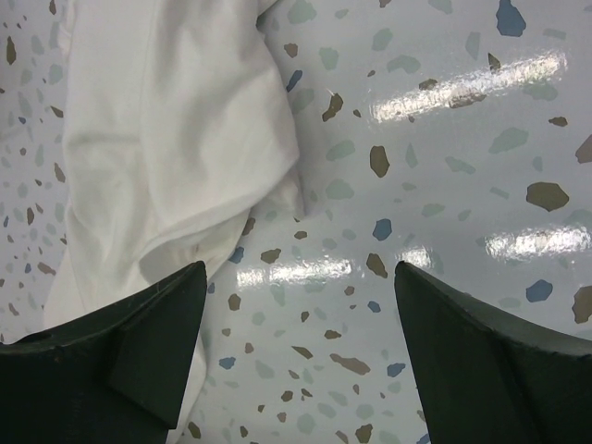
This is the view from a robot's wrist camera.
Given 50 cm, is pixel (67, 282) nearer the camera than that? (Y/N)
Y
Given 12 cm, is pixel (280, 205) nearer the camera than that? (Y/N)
N
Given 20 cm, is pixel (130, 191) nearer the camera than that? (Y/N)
N
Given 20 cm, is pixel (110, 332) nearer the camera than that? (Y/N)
Y
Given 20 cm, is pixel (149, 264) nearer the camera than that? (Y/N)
N
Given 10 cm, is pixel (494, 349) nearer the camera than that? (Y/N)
Y
